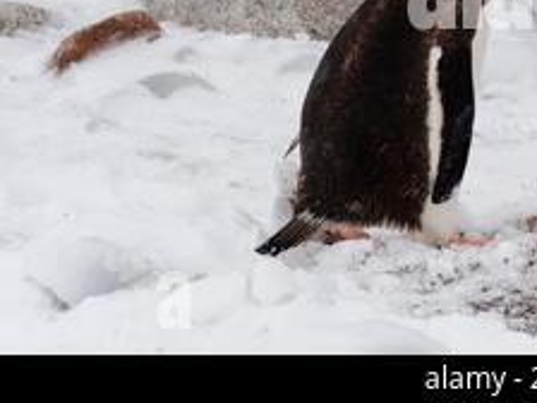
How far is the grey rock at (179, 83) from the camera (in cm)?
800.8
